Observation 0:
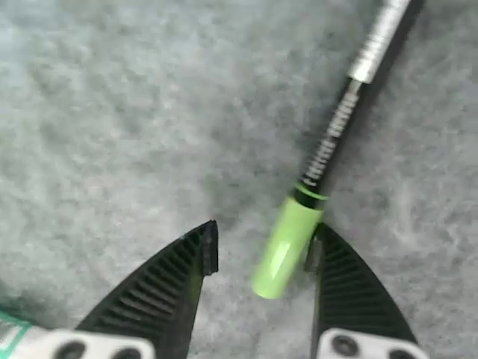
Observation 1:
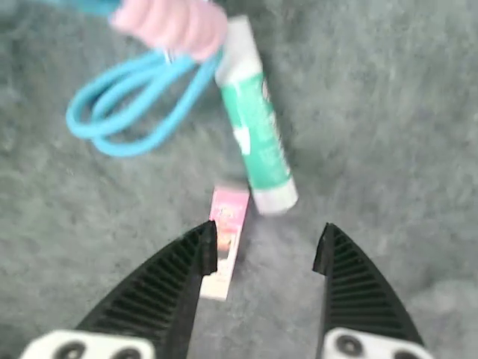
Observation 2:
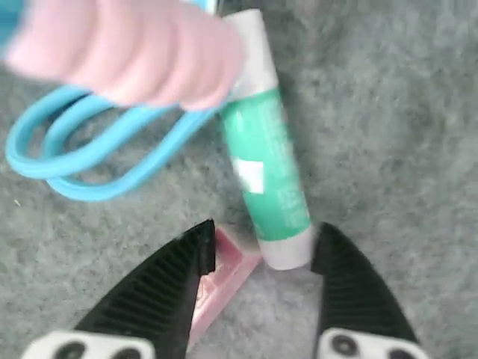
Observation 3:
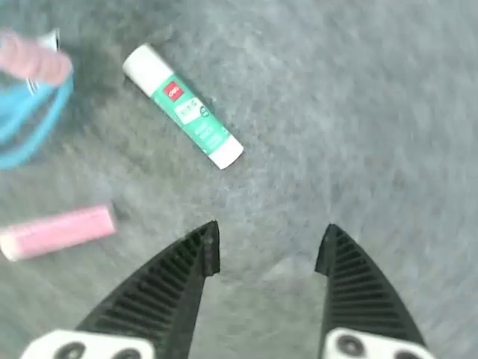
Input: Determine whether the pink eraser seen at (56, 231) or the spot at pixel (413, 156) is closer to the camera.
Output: pink eraser seen at (56, 231)
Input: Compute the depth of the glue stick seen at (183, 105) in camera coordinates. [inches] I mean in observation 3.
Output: 7.7
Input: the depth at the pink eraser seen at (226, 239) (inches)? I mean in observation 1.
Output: 6.6
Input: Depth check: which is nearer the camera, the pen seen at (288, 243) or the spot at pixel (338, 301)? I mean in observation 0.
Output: spot at pixel (338, 301)
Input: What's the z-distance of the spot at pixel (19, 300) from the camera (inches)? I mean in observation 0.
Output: 5.7
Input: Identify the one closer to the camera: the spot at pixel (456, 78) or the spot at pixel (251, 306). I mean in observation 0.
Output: spot at pixel (456, 78)
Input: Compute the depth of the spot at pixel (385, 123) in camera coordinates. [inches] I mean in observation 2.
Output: 4.8
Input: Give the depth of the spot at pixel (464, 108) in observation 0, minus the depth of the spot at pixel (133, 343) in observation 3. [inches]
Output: 1.4
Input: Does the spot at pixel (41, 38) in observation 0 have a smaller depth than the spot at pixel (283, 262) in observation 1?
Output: Yep
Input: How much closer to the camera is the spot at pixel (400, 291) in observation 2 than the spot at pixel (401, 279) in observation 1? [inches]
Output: 1.8
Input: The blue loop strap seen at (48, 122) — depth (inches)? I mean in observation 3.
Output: 7.6
